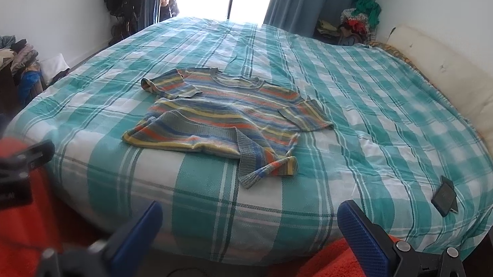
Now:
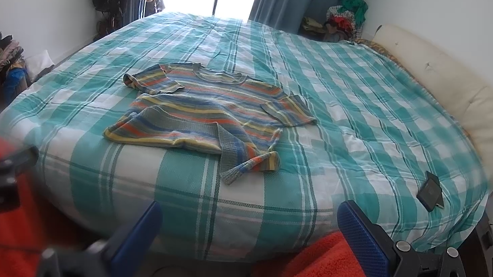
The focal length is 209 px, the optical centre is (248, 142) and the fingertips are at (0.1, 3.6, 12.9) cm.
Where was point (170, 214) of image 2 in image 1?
[188, 216]
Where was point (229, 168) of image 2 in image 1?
[248, 172]
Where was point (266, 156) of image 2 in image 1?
[285, 161]
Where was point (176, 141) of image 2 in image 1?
[195, 146]
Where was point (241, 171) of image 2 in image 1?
[259, 175]
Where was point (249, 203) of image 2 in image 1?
[267, 208]
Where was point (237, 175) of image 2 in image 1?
[256, 179]
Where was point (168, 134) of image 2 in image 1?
[187, 138]
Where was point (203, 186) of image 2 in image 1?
[221, 190]
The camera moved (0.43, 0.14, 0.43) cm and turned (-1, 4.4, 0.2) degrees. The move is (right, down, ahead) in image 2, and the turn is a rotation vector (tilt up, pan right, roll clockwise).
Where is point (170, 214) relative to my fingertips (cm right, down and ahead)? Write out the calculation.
Match in image 1: (188, 216)
Lens distortion: too large to triangulate
Estimated depth ~ 28.2 cm
Right of the camera ~ -11.6 cm
Down from the camera ~ 10.7 cm
Offset = (right, down, depth) - fingertips = (-11.6, 10.7, 28.2) - (0.1, 3.6, 12.9) = (-11.7, 7.1, 15.3) cm
Is that point where the fingertips would close? no
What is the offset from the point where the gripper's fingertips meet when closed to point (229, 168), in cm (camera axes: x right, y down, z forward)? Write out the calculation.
Match in image 1: (248, 172)
Lens distortion: small
Without the rotation = (248, 172) rotated by (1, -4.4, -0.2) degrees = (232, 168)
Shift in x = 232 - 229 = 3 px, too small to triangulate
Estimated depth ~ 33.0 cm
Right of the camera = (x - centre x) * depth / focal length = (229 - 248) * 33.0 / 209 = -3.0 cm
Down from the camera = (y - centre y) * depth / focal length = (168 - 142) * 33.0 / 209 = 4.1 cm
Offset = (right, down, depth) - fingertips = (-3.0, 4.1, 33.0) - (0.1, 3.6, 12.9) = (-3.1, 0.5, 20.1) cm
Is that point where the fingertips would close? no
